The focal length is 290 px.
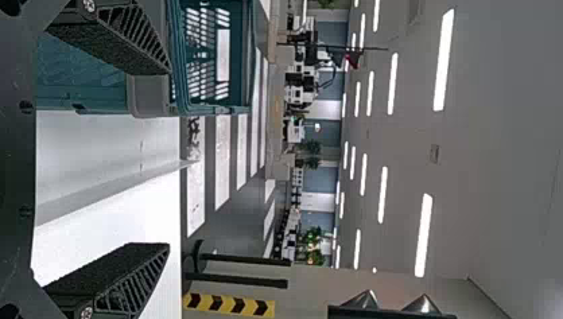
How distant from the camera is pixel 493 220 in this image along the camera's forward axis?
2.631 metres

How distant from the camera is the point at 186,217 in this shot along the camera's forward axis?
8.177ft

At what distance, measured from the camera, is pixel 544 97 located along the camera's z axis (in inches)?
83.81

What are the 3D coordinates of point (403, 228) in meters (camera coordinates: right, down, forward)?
(2.106, 1.190, 5.046)

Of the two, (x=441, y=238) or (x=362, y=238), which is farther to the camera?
(x=362, y=238)

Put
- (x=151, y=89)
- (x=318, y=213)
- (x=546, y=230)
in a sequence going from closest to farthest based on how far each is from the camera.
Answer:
(x=151, y=89) < (x=546, y=230) < (x=318, y=213)

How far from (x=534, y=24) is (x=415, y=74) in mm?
2665

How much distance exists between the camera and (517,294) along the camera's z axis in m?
2.277

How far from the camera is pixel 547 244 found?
2.030 metres

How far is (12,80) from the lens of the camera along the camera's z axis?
0.489ft

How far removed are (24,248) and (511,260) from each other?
121.60 inches

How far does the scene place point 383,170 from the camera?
6623mm

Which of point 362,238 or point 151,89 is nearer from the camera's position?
point 151,89

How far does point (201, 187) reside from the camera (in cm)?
281.4

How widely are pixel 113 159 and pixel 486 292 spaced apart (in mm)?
3317

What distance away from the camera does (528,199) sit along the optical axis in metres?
2.225

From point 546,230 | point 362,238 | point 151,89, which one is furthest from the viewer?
point 362,238

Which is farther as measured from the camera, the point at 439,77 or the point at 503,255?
the point at 439,77

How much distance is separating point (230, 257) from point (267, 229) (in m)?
4.956

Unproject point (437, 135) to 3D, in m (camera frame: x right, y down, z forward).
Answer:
(2.096, -0.328, 3.928)

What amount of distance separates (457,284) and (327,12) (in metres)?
13.319

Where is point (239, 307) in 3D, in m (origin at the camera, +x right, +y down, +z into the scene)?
(-0.348, 1.216, 2.384)

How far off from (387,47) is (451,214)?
16.028 ft
